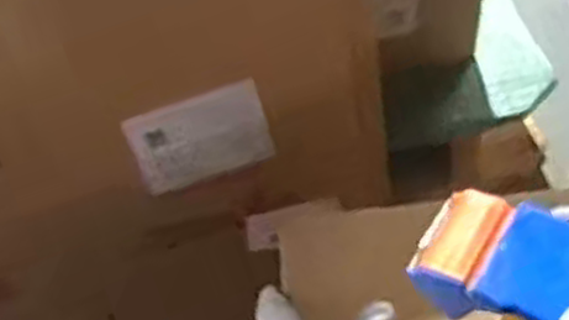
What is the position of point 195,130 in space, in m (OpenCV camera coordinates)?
(-0.066, -0.022, 0.676)

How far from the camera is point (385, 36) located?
82.4 centimetres

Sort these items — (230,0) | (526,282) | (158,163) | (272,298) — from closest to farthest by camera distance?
(526,282) < (272,298) < (158,163) < (230,0)

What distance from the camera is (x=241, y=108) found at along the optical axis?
26.80 inches

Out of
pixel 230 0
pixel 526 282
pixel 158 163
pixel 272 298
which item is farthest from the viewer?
pixel 230 0

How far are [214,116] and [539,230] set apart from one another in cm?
29.8

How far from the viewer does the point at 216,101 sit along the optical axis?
26.63 inches

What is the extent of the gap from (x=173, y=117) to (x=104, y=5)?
0.14m

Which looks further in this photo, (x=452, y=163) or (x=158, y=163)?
(x=452, y=163)

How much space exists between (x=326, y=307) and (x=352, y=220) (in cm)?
6.1

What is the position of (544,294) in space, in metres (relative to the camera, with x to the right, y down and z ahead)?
(0.126, 0.065, 0.431)

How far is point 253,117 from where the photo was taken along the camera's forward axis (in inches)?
26.97

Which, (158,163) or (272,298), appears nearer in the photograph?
(272,298)

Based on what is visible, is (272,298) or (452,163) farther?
(452,163)

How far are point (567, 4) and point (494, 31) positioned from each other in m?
0.22

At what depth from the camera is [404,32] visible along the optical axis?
2.706 feet

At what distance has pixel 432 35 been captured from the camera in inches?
32.76

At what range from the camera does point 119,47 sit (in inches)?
29.96

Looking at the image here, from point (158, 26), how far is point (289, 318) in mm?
327

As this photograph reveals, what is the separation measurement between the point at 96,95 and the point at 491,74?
14.99 inches

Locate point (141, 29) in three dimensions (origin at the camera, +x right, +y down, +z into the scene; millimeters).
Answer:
(-120, -110, 764)

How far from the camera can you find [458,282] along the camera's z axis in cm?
44.2

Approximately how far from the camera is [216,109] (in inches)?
26.68
